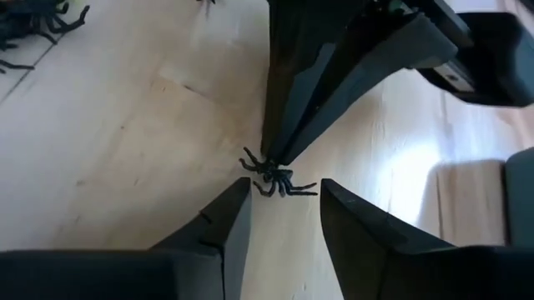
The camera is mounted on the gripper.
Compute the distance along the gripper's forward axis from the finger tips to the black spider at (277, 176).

It's 0.8 centimetres.

